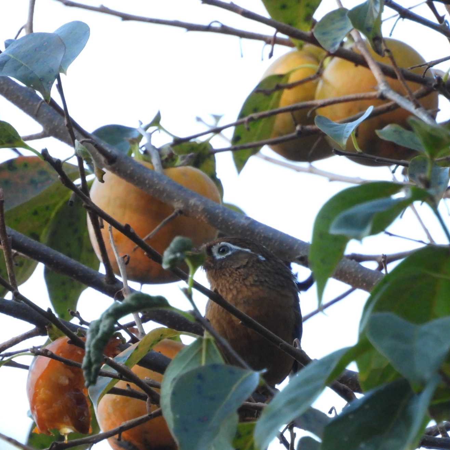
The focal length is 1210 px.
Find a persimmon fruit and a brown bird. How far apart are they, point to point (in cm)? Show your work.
Persimmon fruit: at (148, 219), depth ≈ 68.8 cm
Brown bird: at (255, 300), depth ≈ 69.6 cm
Gap in the image plane ≈ 7.6 cm
Depth gap = 69.6 − 68.8 = 0.8 cm
Distance = √(gap in the image plane² + depth gap²) = √(7.6² + 0.8²) = 7.6 cm
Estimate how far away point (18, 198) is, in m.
0.721
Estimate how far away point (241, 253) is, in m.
0.729
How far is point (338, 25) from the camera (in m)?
0.589
